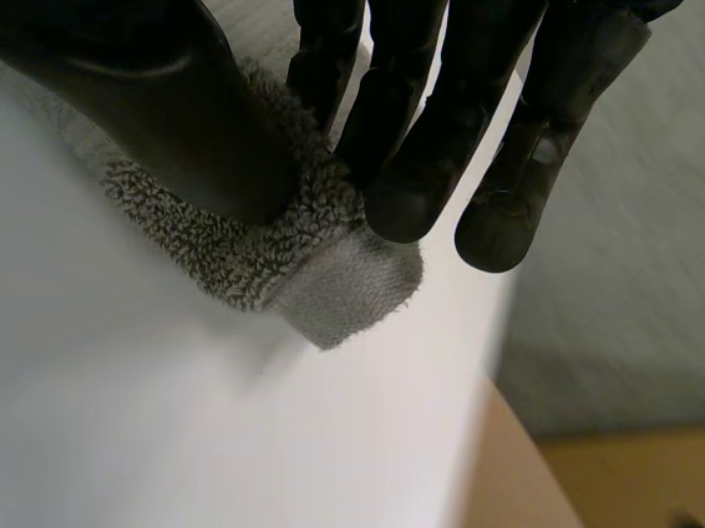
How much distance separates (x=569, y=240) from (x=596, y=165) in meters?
0.11

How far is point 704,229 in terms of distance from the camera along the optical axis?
0.61 metres

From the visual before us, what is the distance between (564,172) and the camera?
0.64 m

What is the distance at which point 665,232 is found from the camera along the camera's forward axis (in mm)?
629

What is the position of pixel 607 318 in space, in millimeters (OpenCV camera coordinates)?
(374, 80, 727)

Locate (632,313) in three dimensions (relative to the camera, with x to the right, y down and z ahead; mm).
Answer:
(400, 71, 708)

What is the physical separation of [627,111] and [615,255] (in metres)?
0.20

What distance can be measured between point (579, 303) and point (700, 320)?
151mm

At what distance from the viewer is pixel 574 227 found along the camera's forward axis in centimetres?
67.1

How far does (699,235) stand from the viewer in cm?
61.6

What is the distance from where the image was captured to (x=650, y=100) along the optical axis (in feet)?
1.83

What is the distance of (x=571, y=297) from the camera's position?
0.73 meters

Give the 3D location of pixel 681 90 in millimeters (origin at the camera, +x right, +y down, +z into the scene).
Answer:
(359, -190, 544)

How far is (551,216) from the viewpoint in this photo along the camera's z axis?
26.53 inches

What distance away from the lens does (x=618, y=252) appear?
0.67 metres
